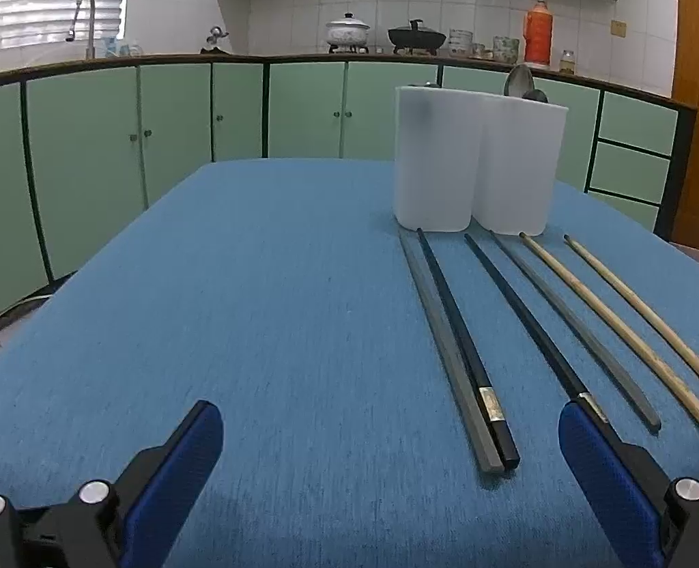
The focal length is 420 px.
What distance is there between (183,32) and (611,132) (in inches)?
90.67

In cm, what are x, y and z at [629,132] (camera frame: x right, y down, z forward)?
(118.0, -66.0, 141.5)

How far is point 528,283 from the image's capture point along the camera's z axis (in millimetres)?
270

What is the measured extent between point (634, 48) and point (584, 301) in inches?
90.89

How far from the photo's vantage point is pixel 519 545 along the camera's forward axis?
0.352ft

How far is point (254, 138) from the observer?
2110 mm

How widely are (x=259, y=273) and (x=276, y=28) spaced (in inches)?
108.60

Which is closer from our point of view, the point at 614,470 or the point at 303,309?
the point at 614,470

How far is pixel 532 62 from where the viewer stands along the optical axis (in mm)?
1531

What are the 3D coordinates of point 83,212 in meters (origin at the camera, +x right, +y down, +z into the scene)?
(-0.945, -0.246, 1.249)

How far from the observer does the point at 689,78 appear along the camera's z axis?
4.974 ft

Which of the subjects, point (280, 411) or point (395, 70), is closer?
point (280, 411)

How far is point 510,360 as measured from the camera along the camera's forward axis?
0.20 metres

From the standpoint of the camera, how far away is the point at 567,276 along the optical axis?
27.1 cm

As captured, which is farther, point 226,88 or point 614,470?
point 226,88

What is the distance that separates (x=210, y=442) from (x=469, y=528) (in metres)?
0.09

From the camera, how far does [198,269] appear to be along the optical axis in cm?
27.8
